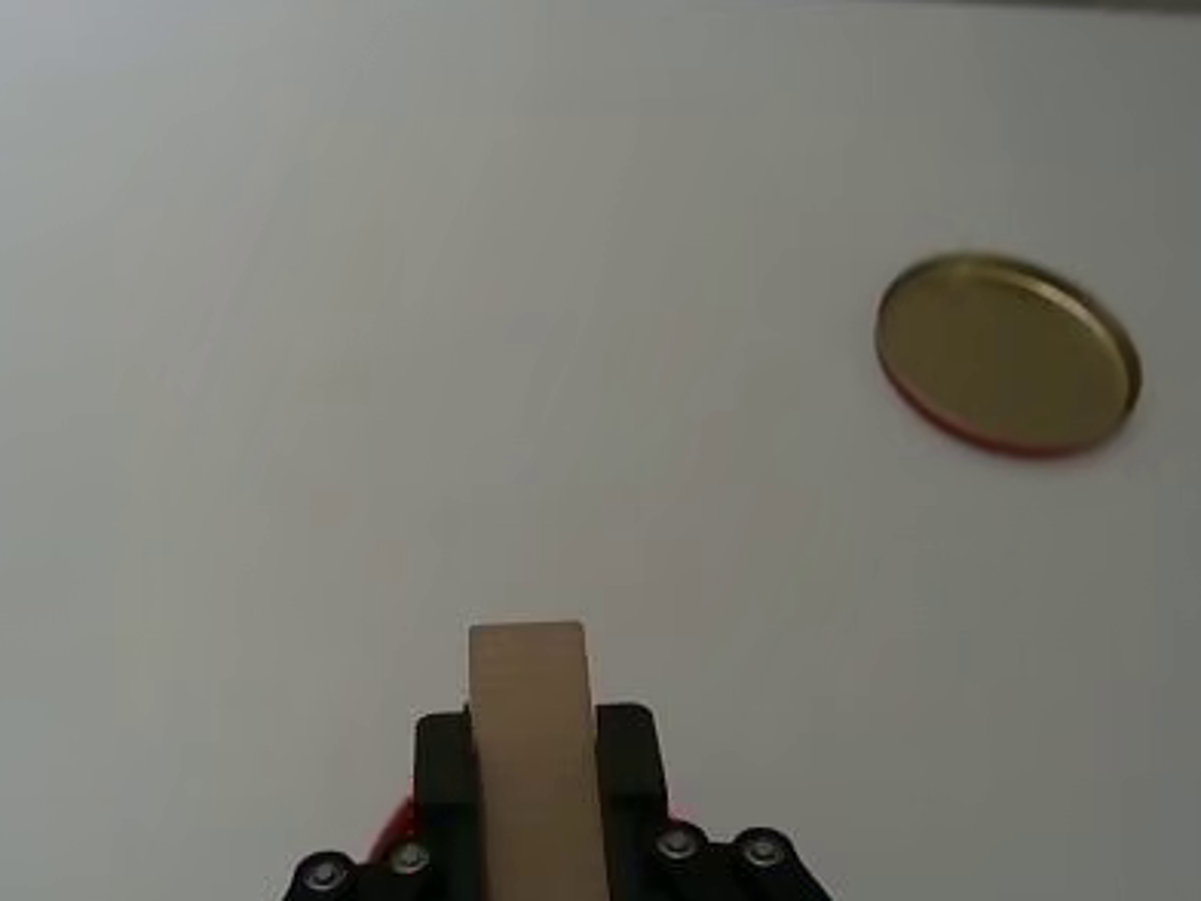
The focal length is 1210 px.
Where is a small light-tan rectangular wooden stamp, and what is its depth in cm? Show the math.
Position in the image: (531, 740)
Edges: (481, 800), (597, 794)
Span in the image = √((597 − 481)² + (800 − 794)²) = 116 px
Physical span ≈ 1.5 cm
Depth = focal length × physical span ÷ span in the image = 1210 × 1.5 ÷ 116 = 15.6 cm
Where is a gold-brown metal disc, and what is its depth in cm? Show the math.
Position in the image: (1003, 350)
Edges: (883, 293), (1129, 417)
Span in the image = √((1129 − 883)² + (417 − 293)²) = 275 px
Physical span ≈ 6.3 cm
Depth = focal length × physical span ÷ span in the image = 1210 × 6.3 ÷ 275 = 27.7 cm
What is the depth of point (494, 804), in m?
0.159
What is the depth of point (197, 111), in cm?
32.9
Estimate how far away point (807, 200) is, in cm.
32.0
